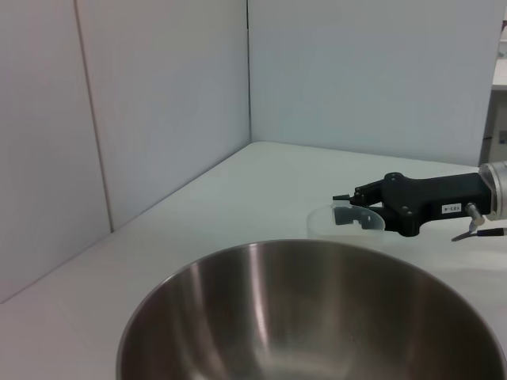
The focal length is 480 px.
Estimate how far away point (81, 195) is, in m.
0.55
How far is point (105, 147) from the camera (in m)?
0.57
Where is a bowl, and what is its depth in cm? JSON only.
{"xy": [317, 324], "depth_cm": 39.1}
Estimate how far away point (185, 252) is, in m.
0.55
